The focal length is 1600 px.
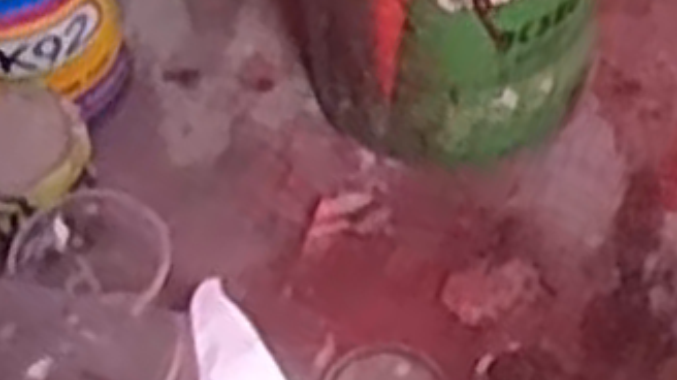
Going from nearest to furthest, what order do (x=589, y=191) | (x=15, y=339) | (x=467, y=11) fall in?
1. (x=15, y=339)
2. (x=467, y=11)
3. (x=589, y=191)

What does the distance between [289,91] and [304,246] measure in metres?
0.128

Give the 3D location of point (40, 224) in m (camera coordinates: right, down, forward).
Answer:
(-0.151, 0.017, 0.802)

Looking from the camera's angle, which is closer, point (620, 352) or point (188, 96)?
point (620, 352)

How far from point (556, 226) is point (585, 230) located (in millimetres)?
16

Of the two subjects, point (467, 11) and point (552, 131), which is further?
point (552, 131)

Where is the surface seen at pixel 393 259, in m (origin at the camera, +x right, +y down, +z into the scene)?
(0.029, 0.037, 0.862)

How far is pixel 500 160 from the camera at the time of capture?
90.5 cm

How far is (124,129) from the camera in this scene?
3.085ft

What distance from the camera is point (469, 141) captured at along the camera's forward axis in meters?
0.889

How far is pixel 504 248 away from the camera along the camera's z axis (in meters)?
0.869

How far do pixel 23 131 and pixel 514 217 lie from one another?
0.271m

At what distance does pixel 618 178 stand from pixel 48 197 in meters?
0.314

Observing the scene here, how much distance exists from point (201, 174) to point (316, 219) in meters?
0.086

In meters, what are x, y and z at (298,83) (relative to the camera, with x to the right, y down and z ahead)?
(-0.024, -0.064, 0.963)

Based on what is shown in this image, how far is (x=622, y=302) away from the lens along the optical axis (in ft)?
2.774

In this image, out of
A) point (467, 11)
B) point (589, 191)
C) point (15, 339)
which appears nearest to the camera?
point (15, 339)

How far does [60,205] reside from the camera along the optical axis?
82.3 cm

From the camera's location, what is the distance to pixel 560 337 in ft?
2.739

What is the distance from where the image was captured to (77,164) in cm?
84.3

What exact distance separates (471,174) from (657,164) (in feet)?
0.343

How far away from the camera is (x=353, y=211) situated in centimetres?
88.1

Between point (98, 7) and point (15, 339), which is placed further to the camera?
point (98, 7)
